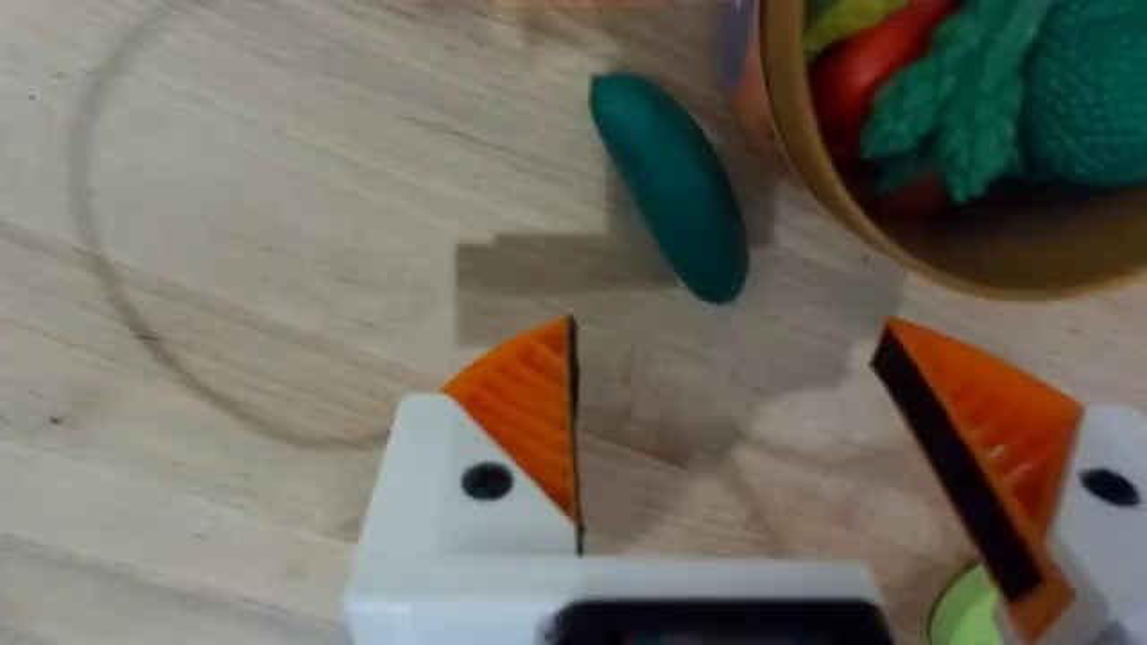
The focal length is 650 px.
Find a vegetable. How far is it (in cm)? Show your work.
Position in the image: (669, 180)
Edges: (618, 72), (738, 295)
Size in the image = sqrt((738 - 618)^2 + (295 - 72)^2) = 253 px
Physical size ≈ 8.8 cm
Distance from the camera = focal length * physical size / size in the image = 650 * 8.8 / 253 = 22.6 cm
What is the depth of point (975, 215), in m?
0.194
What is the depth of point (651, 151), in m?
0.213
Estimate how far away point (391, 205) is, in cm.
24.2
